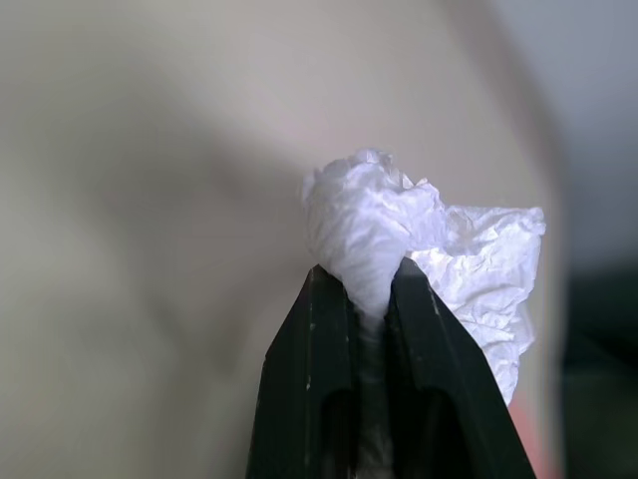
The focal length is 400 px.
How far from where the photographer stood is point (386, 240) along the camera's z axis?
7.2 centimetres

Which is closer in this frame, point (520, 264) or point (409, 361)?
point (409, 361)

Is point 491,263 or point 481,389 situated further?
point 491,263

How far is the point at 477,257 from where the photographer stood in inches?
4.33

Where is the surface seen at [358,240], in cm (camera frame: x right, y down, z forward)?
(0.8, 0.0, 7.1)

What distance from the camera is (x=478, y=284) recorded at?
109mm

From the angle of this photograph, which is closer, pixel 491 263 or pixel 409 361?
pixel 409 361

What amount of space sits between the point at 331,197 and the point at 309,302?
0.070 ft

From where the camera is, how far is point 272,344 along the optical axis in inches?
2.48

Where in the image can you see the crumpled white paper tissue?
[419,240]

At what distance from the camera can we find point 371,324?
0.069m

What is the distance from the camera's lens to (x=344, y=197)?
0.244ft

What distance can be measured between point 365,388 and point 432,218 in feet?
0.146

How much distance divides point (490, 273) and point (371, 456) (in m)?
0.066

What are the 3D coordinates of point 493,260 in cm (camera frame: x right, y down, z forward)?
(5.2, 0.6, 11.2)

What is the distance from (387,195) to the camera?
7.7cm

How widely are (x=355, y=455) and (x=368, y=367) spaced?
0.015m

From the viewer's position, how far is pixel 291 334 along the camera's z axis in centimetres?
6.3
